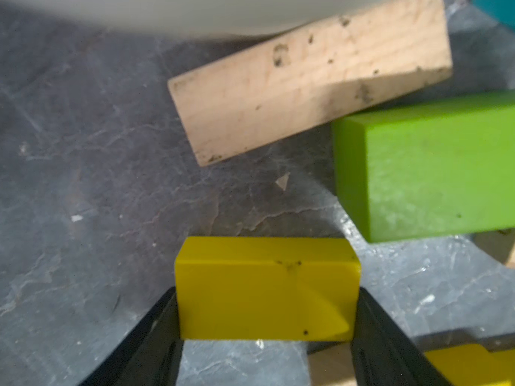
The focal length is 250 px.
If the yellow block at x=274, y=287 were pushed straight away from the green block at x=479, y=162, which way would it move from the camera's view, right or left?
=> left
Would shifting the yellow brick at x=467, y=365 to the left, in the camera's view, reduce its clearance from the yellow block at x=274, y=287?
=> yes
In a camera frame with z pointing forward, is the z-offset from the green block at x=479, y=162 to the yellow brick at x=467, y=365 negative or positive?
=> positive
Ranked by vertical place in the image, with rank 1 nearest the top edge, which of the yellow brick at x=467, y=365 or the yellow block at x=274, y=287 has the higher-numbered rank?
=> the yellow brick
Which half, top or bottom, does the green block at x=479, y=162 occupy after the frame is given a three-quarter turn clockwise?
=> top
